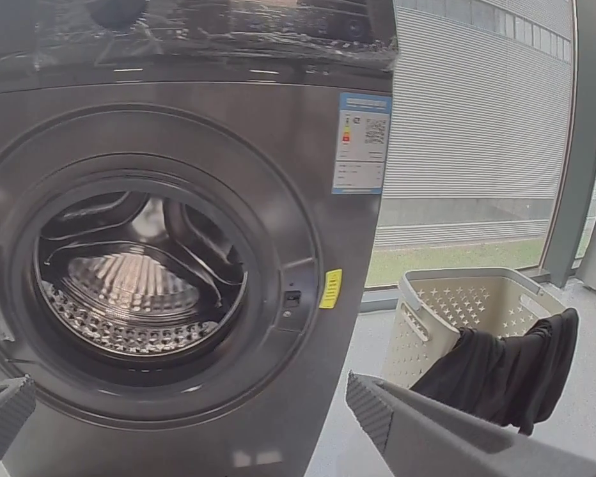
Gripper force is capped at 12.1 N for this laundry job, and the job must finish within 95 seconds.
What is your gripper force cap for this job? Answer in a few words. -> 12.1 N
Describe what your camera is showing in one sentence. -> A dark grey washing machine with an empty-looking drum stands beside a cream laundry basket with black cloth hanging over its edge, in front of a large window.
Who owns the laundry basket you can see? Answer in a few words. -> Can't tell from the photo.
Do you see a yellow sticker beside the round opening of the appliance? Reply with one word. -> Yes
How far is the point at (337, 148) from me, looking through this camera, in cm? No need to be exact. -> The point at (337, 148) lies at roughly 36 cm from the camera.
